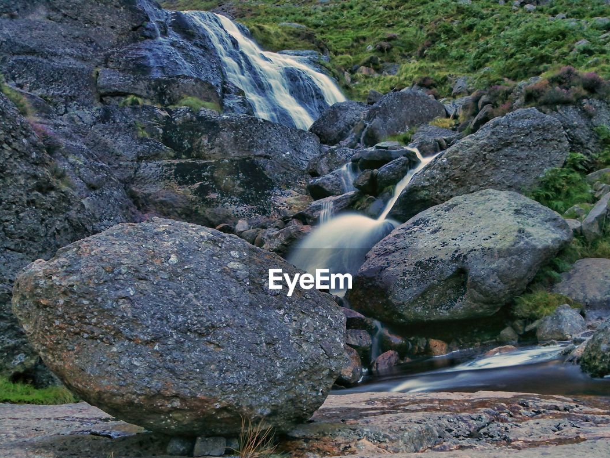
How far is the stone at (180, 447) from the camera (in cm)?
477.3
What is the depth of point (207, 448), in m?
4.762
